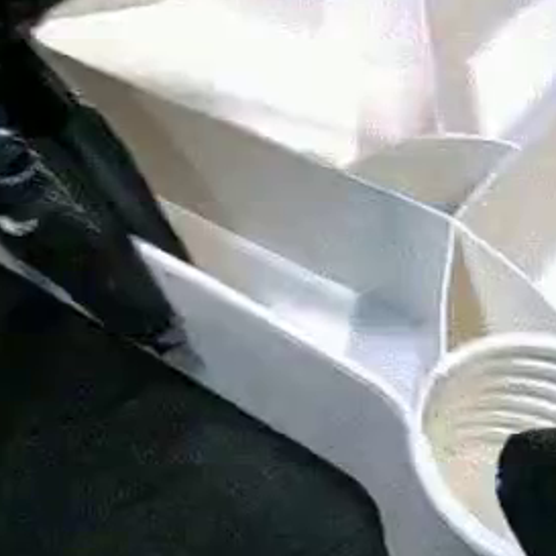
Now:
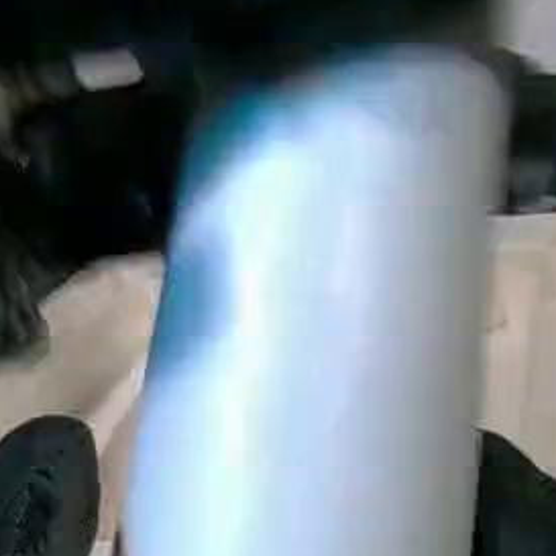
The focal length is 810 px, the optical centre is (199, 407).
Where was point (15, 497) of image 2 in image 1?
on the gripper
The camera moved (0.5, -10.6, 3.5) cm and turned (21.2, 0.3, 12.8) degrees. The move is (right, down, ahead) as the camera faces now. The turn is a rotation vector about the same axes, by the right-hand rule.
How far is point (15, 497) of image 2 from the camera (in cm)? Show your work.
Match in image 1: it moves with the camera, so can't triangulate
Estimated depth ≈ 8.3 cm
